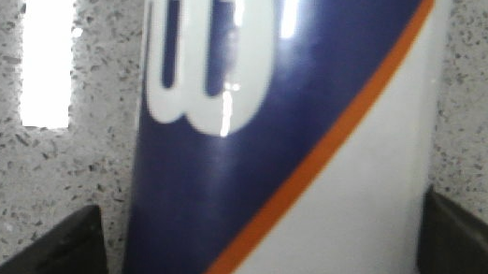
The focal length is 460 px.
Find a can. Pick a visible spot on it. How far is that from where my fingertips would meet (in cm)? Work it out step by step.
Where the fingertips would meet: pixel (265, 233), depth ≈ 11.7 cm
Can: pixel (298, 6), depth ≈ 8.4 cm
Forward = object depth - fingertip depth = 8.4 - 11.7 = -3.3 cm
Right of the fingertips ≈ 0.5 cm
Down from the fingertips ≈ -5.0 cm
Straight-line distance = sqrt(forward^2 + right^2 + down^2) = sqrt((-3.3)^2 + 0.5^2 + (-5.0)^2) = 6.0 cm
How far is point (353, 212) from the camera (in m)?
0.091
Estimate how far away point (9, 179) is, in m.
0.140
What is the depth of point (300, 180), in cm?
8.8
